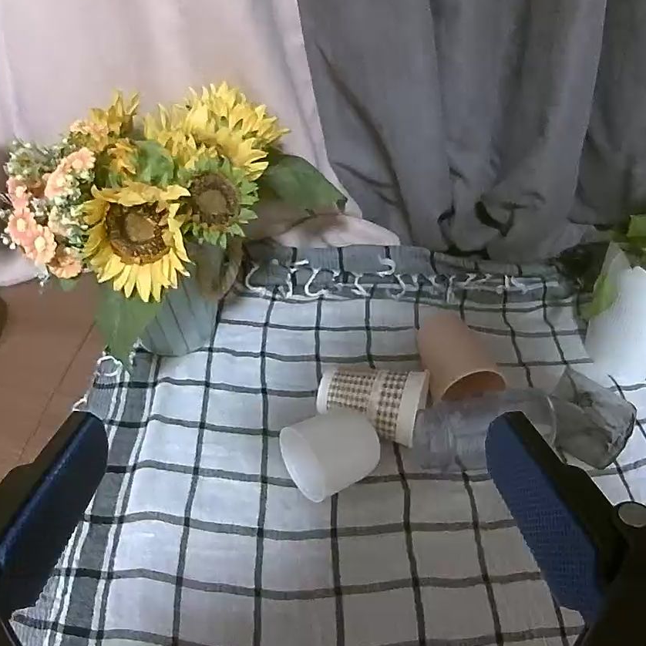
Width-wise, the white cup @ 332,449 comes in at eight centimetres.
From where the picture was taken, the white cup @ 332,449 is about thirty-five centimetres away.
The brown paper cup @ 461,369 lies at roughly forty-one centimetres from the camera.
